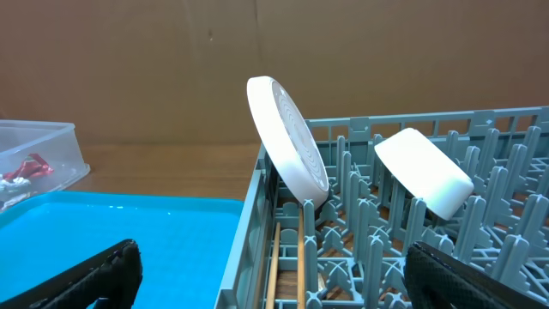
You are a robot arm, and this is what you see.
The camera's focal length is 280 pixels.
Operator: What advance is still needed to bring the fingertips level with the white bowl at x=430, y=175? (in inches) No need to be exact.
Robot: 7 inches
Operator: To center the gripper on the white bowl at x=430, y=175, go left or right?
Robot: right
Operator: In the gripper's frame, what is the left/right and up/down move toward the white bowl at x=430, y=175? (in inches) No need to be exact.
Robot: right by 6 inches, down by 3 inches
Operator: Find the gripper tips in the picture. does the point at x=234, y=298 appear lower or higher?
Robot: lower
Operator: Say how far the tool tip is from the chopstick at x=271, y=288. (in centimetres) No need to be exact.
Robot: 20 centimetres
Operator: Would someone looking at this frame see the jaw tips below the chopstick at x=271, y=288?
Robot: no
